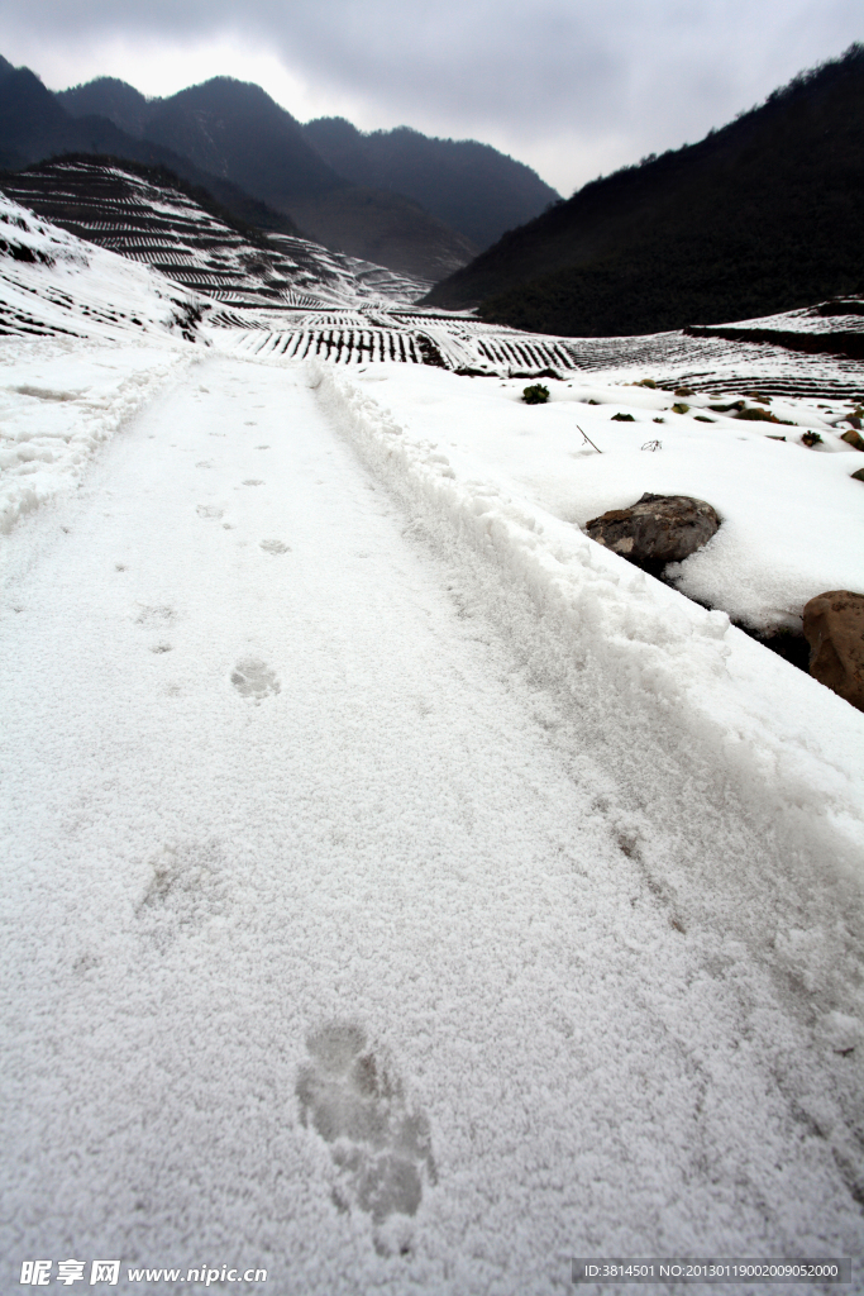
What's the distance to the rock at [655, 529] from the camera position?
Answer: 1.91 m
